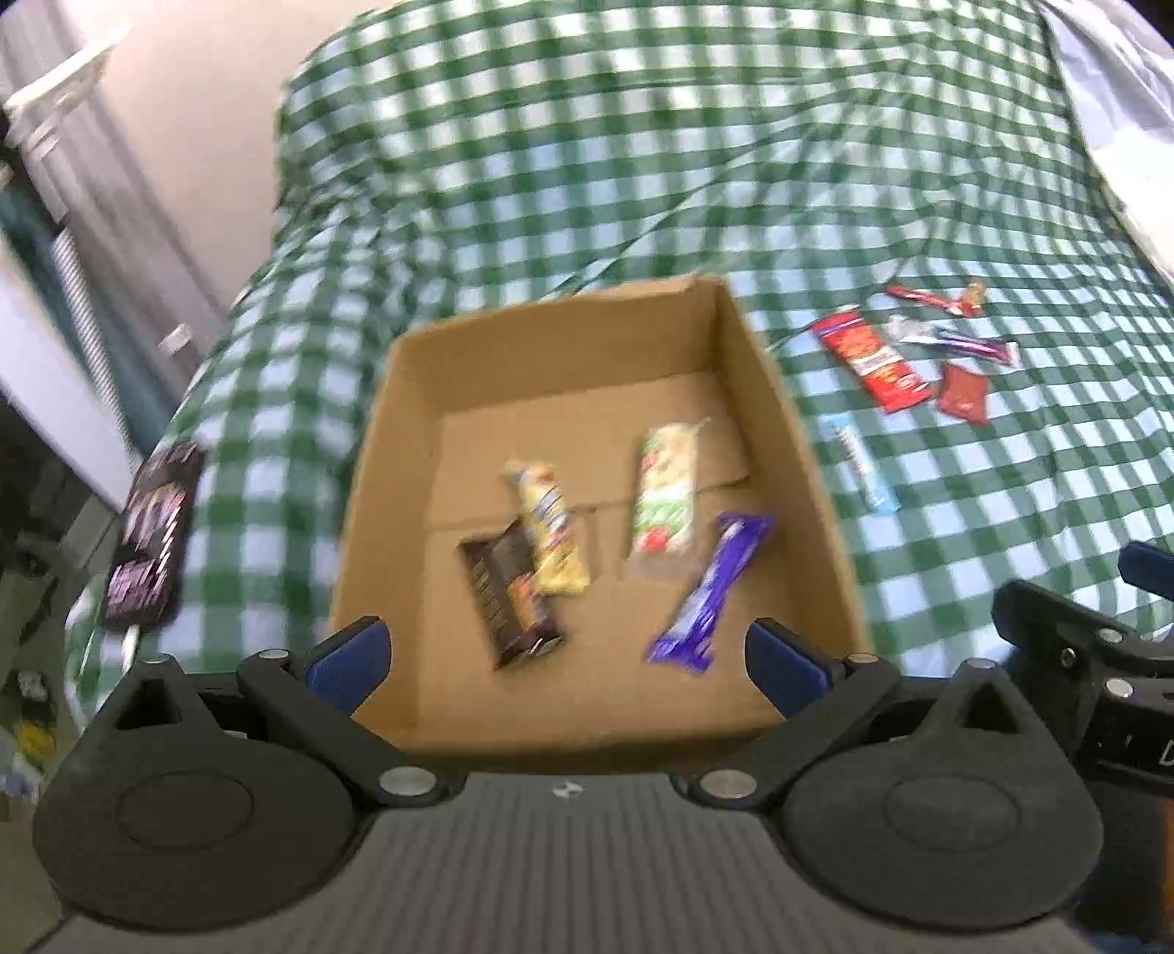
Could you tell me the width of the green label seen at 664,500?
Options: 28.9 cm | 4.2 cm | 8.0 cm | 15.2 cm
4.2 cm
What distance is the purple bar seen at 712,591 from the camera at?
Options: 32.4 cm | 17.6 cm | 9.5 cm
32.4 cm
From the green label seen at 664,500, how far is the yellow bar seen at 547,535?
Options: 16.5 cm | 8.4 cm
8.4 cm
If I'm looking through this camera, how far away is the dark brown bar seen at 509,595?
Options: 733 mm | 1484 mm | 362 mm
362 mm
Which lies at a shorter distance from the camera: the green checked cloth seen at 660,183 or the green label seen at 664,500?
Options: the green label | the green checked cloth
the green label
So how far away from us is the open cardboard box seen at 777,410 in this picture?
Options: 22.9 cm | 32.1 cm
32.1 cm
